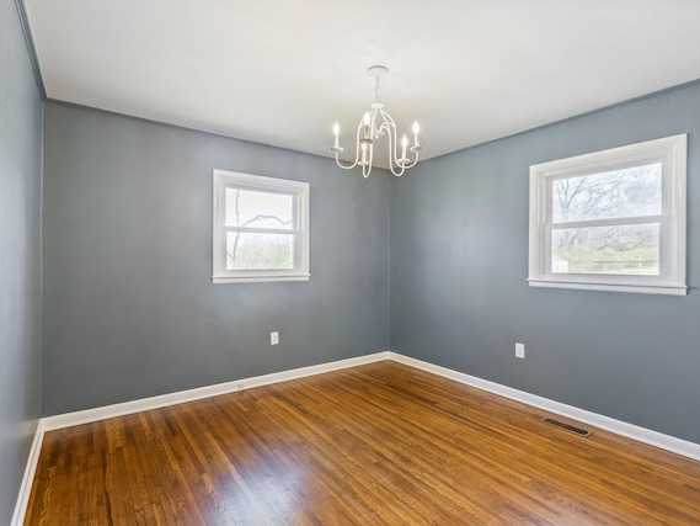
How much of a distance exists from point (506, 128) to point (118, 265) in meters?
3.44

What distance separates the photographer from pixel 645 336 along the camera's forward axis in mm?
2579

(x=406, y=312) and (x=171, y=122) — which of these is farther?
(x=406, y=312)

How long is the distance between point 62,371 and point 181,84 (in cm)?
223

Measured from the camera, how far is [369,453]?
2.39 m

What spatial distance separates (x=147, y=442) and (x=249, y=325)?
131cm

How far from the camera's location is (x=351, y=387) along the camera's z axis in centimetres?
364

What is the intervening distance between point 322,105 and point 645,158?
7.71ft

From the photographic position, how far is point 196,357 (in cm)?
330

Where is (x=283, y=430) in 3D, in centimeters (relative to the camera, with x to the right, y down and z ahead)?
(-49, 123, 272)

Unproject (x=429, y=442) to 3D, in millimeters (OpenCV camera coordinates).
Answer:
(550, 1233, 2536)

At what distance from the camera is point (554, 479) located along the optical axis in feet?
6.89

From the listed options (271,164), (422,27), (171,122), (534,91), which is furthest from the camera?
(271,164)

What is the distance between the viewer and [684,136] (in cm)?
241

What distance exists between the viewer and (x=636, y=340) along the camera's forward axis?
2.62 metres

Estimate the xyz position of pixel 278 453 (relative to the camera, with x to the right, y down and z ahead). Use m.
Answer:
(-0.46, 1.23, 2.38)

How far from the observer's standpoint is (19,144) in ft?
6.02

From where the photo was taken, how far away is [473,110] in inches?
113

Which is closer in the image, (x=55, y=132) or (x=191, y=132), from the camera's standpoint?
(x=55, y=132)

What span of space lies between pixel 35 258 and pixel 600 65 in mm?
3736

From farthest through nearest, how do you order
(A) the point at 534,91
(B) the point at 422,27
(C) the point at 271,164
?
(C) the point at 271,164 > (A) the point at 534,91 > (B) the point at 422,27

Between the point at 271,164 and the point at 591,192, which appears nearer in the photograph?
the point at 591,192

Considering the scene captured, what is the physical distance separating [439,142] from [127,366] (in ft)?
11.2
